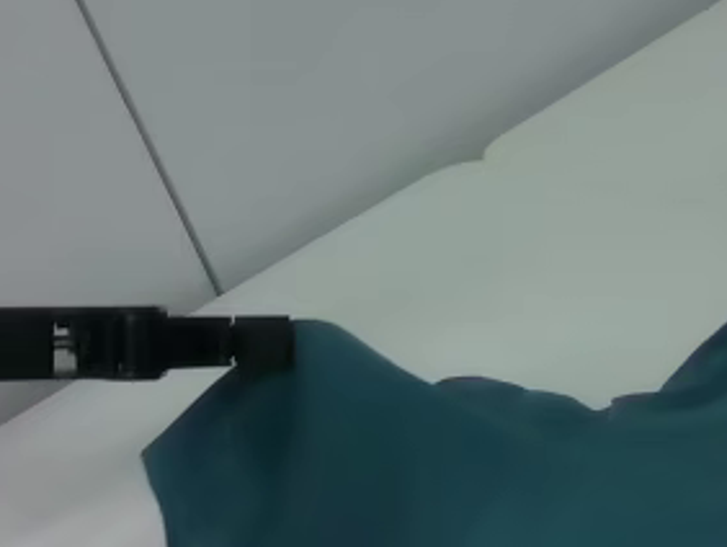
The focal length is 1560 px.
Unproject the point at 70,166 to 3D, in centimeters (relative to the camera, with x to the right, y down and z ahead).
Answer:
(-15.1, -5.5, 80.6)

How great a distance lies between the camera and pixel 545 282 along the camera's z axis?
680mm

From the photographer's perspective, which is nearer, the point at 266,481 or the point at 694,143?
the point at 266,481

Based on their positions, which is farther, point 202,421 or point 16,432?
point 16,432

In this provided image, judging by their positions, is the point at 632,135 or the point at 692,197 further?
the point at 632,135

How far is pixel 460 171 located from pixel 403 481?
1.133 feet

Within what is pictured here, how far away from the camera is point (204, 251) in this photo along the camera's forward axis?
85.0 cm

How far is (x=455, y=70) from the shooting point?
892 millimetres

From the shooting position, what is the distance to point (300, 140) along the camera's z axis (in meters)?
0.859

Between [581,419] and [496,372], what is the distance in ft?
0.253

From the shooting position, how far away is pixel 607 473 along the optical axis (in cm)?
50.6

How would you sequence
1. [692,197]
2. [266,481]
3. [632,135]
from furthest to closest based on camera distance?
[632,135] → [692,197] → [266,481]

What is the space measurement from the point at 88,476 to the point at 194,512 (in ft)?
0.381

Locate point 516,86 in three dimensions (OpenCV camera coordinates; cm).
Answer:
(9.0, -11.0, 91.1)

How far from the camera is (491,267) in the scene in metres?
0.719

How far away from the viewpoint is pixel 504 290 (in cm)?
69.2

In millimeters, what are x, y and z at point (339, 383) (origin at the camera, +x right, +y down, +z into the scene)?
(-9, 40, 573)

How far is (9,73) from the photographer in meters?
0.780

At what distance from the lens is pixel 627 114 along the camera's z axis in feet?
2.716

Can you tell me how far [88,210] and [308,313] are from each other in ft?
0.452

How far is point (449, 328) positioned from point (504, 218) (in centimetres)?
10.9

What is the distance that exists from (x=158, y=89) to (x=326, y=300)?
15.0 cm

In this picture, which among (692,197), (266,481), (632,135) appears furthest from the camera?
(632,135)
